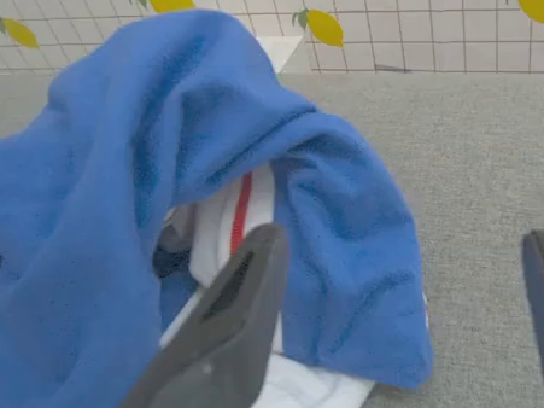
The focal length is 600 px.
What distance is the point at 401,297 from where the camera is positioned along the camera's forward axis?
0.200 m

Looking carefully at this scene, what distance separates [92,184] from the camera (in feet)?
0.564

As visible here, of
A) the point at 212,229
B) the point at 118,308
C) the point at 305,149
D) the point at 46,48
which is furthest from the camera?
the point at 46,48

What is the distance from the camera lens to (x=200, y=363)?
80mm

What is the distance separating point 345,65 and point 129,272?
2.704 feet

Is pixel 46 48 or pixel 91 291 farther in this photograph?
pixel 46 48

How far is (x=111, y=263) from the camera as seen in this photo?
0.565 ft

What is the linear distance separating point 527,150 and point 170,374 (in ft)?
0.868

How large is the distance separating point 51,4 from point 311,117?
1.032m

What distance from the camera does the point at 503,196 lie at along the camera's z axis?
26.9cm

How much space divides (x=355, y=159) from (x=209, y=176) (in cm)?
4.7

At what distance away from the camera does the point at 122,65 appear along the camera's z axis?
7.66 inches

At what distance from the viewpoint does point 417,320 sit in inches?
7.81

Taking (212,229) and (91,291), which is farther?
(212,229)

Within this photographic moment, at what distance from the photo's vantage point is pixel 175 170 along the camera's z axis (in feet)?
0.621

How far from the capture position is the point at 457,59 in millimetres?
868

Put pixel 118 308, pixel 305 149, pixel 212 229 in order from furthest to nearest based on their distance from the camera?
pixel 212 229 → pixel 305 149 → pixel 118 308

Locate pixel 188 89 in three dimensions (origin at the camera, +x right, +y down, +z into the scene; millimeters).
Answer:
(-24, -35, 187)

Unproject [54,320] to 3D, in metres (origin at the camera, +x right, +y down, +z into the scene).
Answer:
(-0.060, 0.033, 0.182)

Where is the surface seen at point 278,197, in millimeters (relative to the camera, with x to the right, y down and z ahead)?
(3, -2, 208)

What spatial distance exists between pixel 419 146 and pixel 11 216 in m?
0.204

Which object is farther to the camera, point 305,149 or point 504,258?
point 504,258

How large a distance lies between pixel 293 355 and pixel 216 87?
98mm
